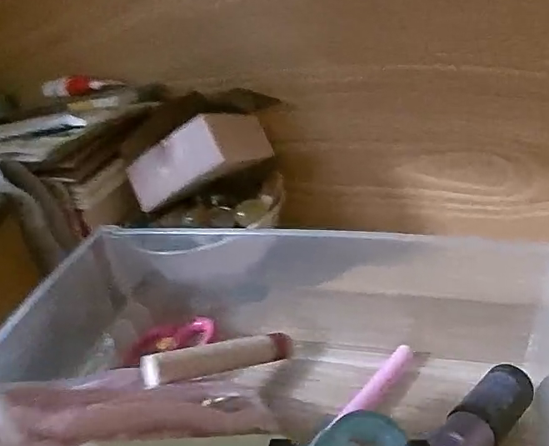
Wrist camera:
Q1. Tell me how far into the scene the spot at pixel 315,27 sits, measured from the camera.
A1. Measured from the camera, the spot at pixel 315,27 is 31.8 centimetres away.

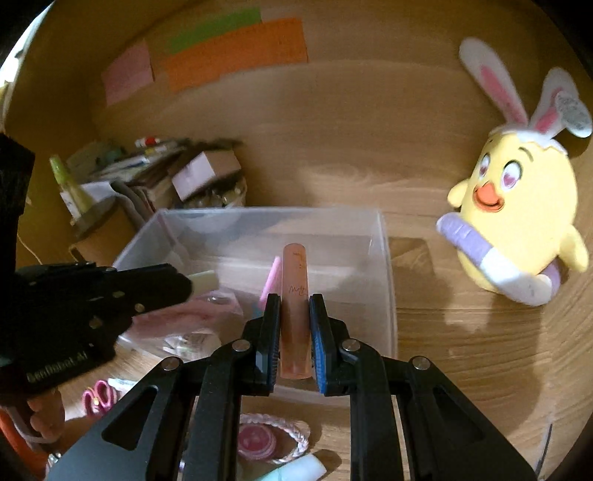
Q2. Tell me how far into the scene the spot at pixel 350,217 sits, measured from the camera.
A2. Measured from the camera, the spot at pixel 350,217 is 20.4 centimetres away.

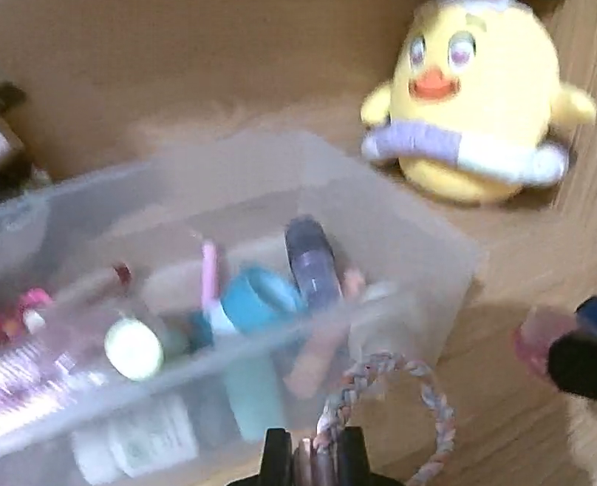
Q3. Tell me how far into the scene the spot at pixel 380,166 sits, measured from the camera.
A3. Measured from the camera, the spot at pixel 380,166 is 43.3 centimetres away.

